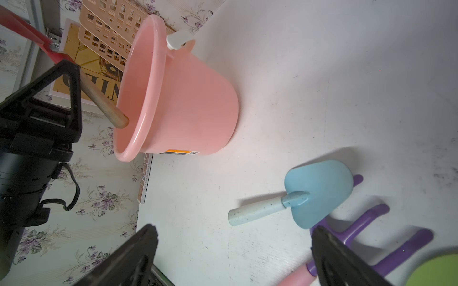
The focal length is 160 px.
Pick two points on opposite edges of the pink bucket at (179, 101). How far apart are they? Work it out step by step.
Real size ≈ 24.4 cm
Edge pixels: (120, 86), (237, 99)
Apparent size = √((237 − 120)² + (99 − 86)²) = 118 px
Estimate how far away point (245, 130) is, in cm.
31.8
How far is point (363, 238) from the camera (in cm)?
17.4
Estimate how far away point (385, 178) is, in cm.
16.8
